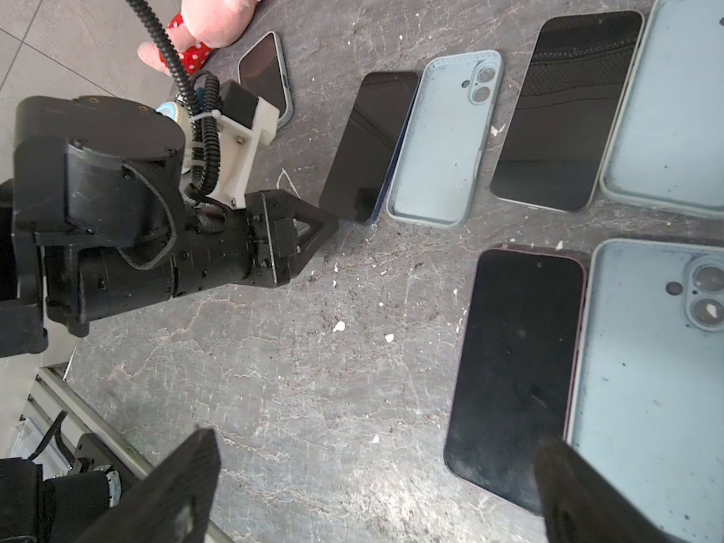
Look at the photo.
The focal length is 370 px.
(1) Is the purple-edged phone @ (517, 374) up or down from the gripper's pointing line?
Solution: down
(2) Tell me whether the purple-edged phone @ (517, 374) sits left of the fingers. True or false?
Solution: false
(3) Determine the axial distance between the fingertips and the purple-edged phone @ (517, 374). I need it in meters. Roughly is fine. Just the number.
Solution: 0.12
